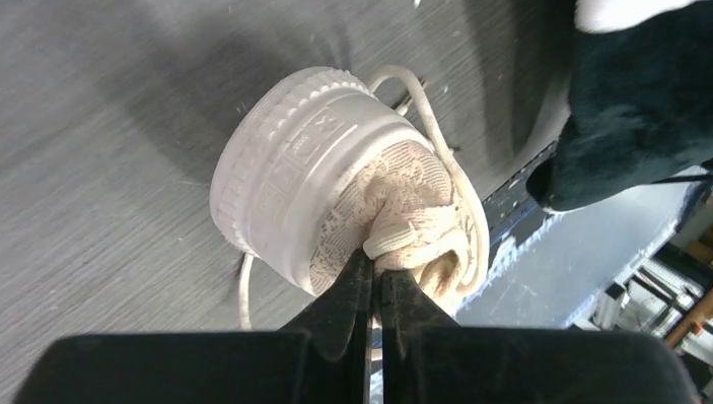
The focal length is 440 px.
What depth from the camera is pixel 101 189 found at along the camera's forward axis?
0.603 ft

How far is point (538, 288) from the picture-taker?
553mm

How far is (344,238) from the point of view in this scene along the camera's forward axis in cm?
13.6

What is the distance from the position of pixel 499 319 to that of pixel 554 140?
0.822ft

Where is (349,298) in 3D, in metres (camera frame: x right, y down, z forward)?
(-0.001, 0.021, 0.096)

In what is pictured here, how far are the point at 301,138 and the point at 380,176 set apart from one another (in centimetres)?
2.7

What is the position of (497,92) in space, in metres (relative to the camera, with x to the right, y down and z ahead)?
(0.097, -0.075, 0.296)

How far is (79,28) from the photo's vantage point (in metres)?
0.15

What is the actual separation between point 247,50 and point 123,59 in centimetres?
4.7

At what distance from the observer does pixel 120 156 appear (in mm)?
181

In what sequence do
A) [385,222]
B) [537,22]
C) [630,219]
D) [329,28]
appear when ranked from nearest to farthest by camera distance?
1. [385,222]
2. [329,28]
3. [537,22]
4. [630,219]

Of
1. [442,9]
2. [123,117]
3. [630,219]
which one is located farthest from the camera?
[630,219]

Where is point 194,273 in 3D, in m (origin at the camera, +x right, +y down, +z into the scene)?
(-0.084, 0.037, 0.234)

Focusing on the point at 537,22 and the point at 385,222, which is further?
the point at 537,22

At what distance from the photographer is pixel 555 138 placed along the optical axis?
1.229 feet

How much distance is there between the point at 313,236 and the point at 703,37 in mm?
190

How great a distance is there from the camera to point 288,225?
0.14 meters

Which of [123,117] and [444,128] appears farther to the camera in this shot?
[444,128]

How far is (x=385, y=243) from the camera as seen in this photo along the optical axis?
0.13m

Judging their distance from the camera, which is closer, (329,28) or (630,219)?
(329,28)

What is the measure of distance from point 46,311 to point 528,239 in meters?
0.41

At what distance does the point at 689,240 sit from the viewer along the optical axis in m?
3.18

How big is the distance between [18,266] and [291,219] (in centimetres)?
12.5
